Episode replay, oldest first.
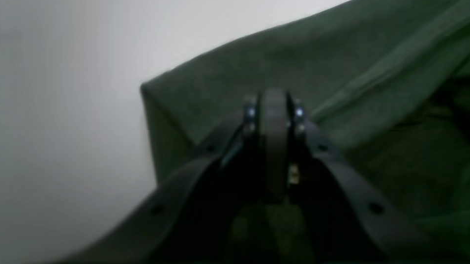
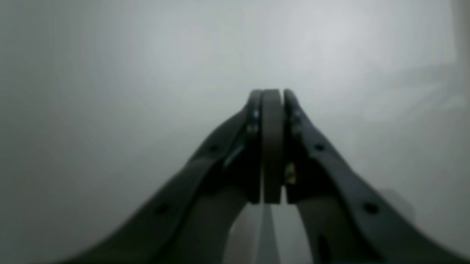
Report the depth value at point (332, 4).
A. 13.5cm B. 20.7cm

A

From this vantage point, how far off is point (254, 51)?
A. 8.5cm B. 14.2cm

B

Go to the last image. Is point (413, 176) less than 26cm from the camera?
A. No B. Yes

B

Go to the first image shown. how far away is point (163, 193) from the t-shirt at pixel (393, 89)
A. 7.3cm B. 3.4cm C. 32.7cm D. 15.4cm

D

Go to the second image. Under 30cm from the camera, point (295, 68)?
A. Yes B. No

A

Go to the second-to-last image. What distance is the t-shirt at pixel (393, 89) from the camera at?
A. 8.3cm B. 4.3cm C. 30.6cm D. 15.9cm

D

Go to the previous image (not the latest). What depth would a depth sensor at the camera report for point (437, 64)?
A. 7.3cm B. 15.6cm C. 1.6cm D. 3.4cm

B

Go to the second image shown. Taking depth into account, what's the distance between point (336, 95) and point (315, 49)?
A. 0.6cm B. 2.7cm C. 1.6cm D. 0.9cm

B

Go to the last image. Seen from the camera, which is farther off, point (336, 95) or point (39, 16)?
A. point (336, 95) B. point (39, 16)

B

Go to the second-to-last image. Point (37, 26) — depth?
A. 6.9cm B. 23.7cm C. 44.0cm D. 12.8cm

B

